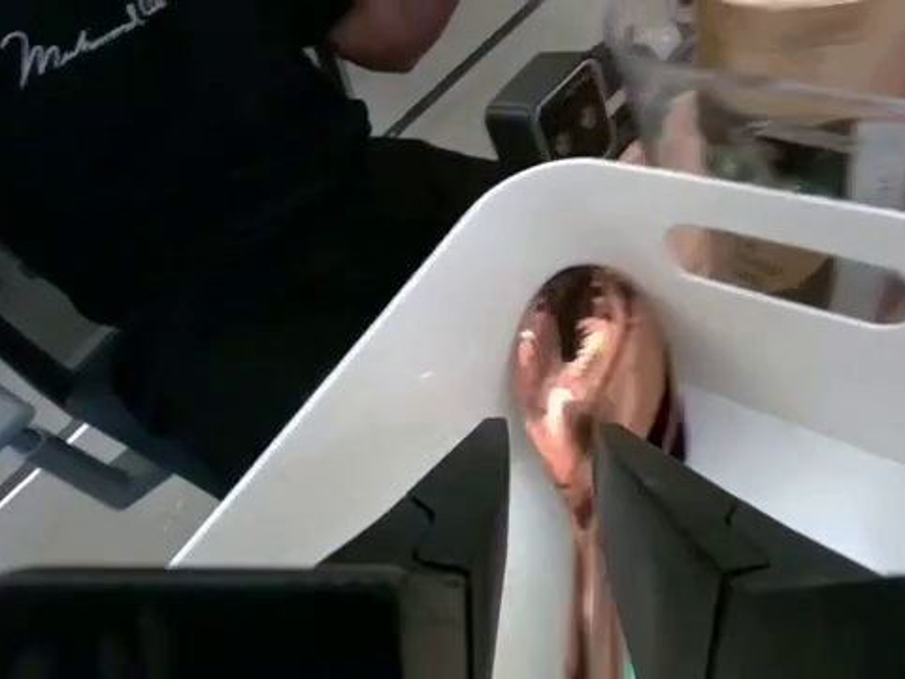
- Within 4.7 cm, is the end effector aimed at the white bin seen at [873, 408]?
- No.
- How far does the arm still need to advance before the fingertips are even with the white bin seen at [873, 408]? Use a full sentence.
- Measured along the approach axis, the fingertips are short of the white bin seen at [873, 408] by 4.3 cm.
